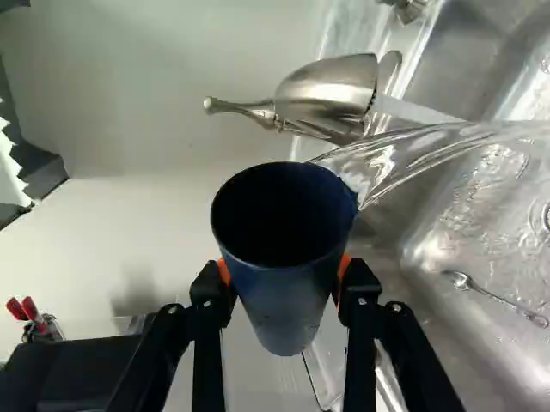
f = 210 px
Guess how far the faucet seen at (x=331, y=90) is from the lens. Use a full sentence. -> Measured from the camera, the faucet seen at (x=331, y=90) is 141 mm away.
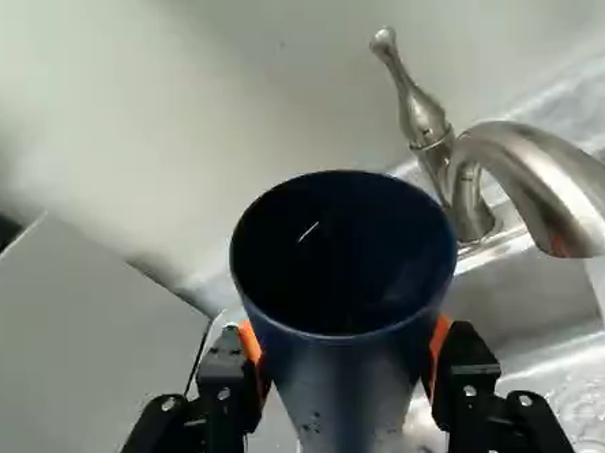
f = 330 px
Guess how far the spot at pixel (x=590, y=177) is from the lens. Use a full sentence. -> Measured from the camera, the spot at pixel (x=590, y=177) is 149 mm away.
